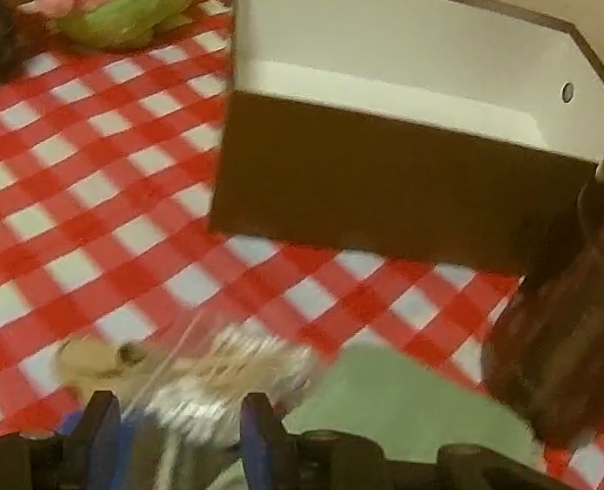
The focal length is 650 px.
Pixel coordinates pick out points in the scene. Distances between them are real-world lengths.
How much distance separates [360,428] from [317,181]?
0.539 ft

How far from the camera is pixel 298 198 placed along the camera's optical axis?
0.43m

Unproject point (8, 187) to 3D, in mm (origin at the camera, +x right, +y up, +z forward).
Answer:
(-211, 43, 434)

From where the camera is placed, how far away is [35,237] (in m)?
0.41

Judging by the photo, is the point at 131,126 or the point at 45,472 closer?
the point at 45,472

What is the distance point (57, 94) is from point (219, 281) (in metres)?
0.24

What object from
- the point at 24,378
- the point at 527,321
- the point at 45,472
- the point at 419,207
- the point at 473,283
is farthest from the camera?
the point at 473,283

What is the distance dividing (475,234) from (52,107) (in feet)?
1.15

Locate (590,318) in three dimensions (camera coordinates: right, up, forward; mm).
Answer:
(157, -39, 324)

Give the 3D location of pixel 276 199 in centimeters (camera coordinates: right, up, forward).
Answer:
(-1.7, 3.0, 42.6)

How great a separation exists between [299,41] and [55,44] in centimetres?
23.4

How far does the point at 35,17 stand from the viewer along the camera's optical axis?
1.933 ft

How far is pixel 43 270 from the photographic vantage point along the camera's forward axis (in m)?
0.39

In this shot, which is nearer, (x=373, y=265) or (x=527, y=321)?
(x=527, y=321)

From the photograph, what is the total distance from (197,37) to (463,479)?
60.1 cm

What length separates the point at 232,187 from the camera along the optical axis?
1.370 feet

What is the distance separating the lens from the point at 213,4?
68.0 centimetres

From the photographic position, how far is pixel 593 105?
0.55 m

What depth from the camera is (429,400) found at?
1.145ft

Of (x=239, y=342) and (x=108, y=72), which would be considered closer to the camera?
(x=239, y=342)

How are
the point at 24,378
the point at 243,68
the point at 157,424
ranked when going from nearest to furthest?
the point at 157,424
the point at 24,378
the point at 243,68

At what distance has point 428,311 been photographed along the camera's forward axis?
0.45 meters

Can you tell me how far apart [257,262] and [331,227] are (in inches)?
2.19
